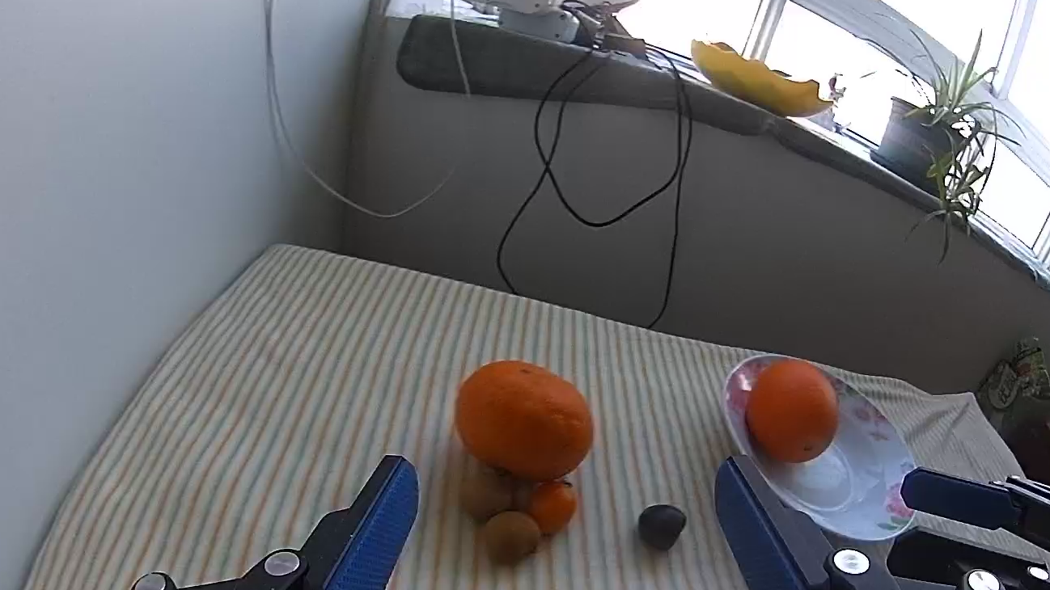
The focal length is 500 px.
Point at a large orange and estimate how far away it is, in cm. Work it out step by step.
Pixel: (520, 420)
Endpoints: (458, 394), (590, 445)
Size in the image = √((590 - 458)² + (445 - 394)²) = 142 px
Actual size ≈ 7.1 cm
Depth = focal length × actual size / size in the image = 500 × 7.1 / 142 = 25.0 cm
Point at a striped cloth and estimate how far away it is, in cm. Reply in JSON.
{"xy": [323, 365], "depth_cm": 28.9}
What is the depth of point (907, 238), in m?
0.59
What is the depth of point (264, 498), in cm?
20.5
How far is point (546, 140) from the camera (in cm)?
52.2
